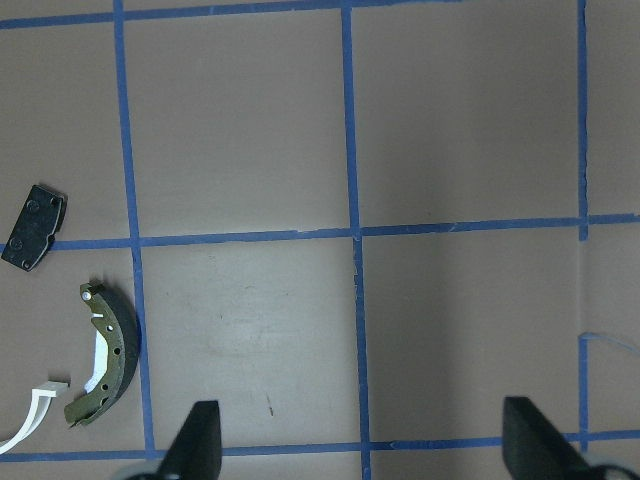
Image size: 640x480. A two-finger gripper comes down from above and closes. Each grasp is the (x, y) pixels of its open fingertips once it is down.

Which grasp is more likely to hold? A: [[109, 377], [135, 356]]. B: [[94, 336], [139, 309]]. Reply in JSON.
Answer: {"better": "B", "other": "too_narrow"}

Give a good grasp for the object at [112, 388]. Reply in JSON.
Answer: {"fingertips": [[103, 355], [145, 363]]}

